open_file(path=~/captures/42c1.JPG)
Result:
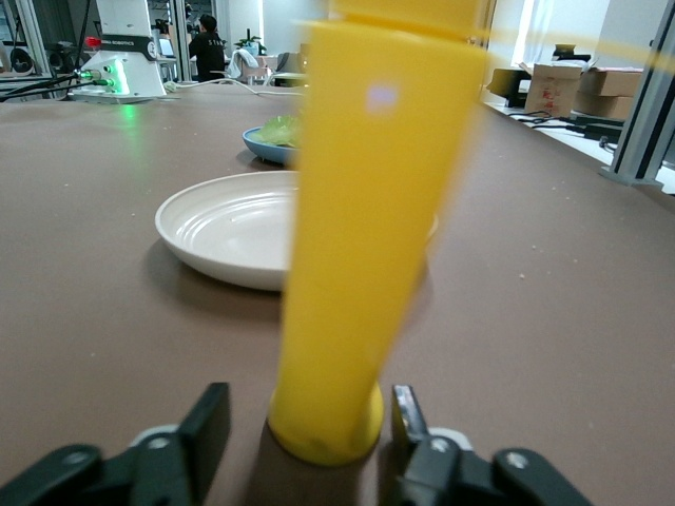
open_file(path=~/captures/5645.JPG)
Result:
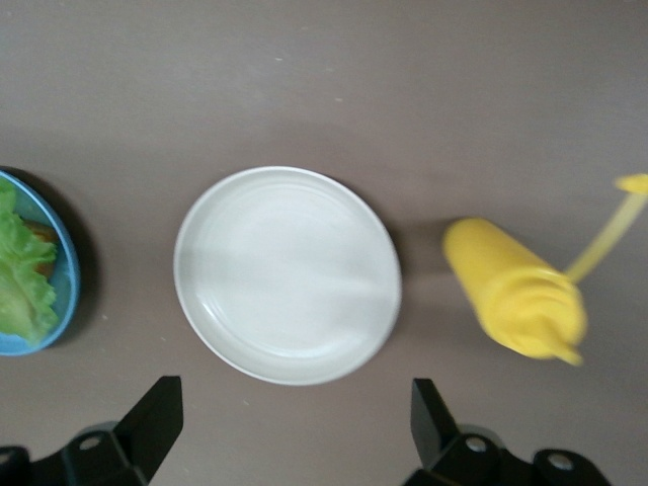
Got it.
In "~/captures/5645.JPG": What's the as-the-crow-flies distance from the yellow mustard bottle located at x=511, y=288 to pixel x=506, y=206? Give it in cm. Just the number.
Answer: 14.3
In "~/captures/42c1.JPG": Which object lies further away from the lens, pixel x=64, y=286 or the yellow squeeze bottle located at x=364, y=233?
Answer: pixel x=64, y=286
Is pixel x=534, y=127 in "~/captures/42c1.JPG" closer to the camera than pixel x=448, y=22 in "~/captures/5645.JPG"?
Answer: No
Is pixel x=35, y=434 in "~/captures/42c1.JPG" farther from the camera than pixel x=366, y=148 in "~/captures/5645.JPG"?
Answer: No
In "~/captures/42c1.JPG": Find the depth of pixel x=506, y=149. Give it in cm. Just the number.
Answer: 68.1
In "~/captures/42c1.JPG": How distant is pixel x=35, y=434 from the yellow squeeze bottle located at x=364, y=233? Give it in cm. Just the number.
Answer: 14.3
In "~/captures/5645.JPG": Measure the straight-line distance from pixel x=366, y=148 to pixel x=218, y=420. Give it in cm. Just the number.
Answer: 31.9
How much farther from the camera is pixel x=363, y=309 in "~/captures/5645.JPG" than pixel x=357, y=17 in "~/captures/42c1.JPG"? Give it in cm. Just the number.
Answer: 26.5
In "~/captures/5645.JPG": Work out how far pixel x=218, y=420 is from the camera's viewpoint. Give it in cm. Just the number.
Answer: 41.5
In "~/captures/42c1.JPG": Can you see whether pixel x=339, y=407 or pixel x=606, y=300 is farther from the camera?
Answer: pixel x=606, y=300
